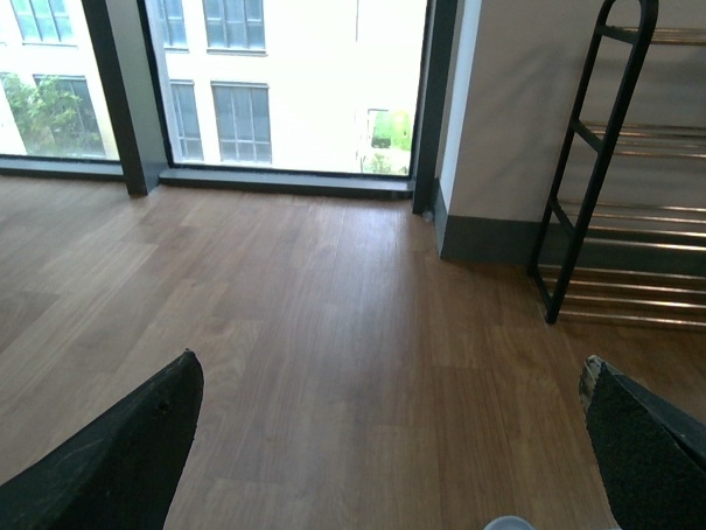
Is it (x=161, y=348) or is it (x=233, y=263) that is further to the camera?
(x=233, y=263)

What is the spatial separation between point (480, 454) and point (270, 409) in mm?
322

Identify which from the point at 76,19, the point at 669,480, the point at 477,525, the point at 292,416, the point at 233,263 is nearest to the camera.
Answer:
the point at 669,480

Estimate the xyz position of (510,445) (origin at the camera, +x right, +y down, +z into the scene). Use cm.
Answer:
(23.1, 26.5, 68.2)

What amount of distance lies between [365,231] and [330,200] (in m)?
0.227

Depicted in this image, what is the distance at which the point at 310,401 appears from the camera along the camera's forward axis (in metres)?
0.745

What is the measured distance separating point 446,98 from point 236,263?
695mm

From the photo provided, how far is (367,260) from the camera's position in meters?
1.121

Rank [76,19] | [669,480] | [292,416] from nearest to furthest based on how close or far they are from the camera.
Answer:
[669,480]
[292,416]
[76,19]

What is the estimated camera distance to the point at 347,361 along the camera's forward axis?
2.700 feet

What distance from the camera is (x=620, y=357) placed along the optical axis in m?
0.844

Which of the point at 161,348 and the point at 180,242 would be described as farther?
the point at 180,242

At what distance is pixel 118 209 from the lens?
1342mm

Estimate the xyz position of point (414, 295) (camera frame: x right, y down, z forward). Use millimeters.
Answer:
(131, 66, 998)

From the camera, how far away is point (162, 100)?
4.931 ft

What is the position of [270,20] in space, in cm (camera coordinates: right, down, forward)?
(-24.9, -73.5, 139.6)

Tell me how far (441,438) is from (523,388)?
0.184 m

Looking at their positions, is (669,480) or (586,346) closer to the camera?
(669,480)

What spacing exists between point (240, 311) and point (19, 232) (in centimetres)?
73.6

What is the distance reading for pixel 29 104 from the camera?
1.587 metres

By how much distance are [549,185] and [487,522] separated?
0.737 meters

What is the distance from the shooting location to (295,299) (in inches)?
38.48

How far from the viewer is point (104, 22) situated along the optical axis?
49.61 inches
